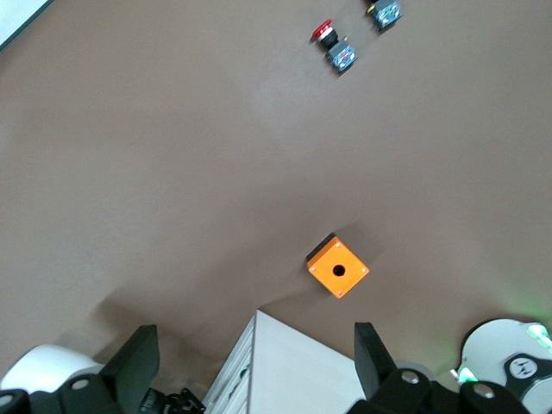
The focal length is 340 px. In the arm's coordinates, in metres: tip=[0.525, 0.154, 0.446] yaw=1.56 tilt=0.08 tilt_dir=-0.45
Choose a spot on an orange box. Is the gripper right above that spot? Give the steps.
Orange box: pixel (337, 266)
Spot straight below the gripper: (278, 194)
Offset right in the picture: about 0.103 m
Offset up in the picture: about -0.118 m
Picture right, in the arm's axes = (cos(yaw), sin(yaw)) = (cos(1.56), sin(1.56)) = (0.011, 1.000)
Picture up, in the arm's axes = (-sin(yaw), cos(yaw)) = (-1.000, 0.011)
Move = offset right * picture right + offset up * picture up = 0.103 * (0.011, 1.000) + (-0.118) * (-1.000, 0.011) = (0.119, 0.102) m
Target = tip + move = (0.525, 0.154) + (0.119, 0.102) = (0.644, 0.256) m
Length of the move = sqrt(0.119^2 + 0.102^2) = 0.157 m
Lined up (within 0.02 m)? 0.157 >= 0.02, so no
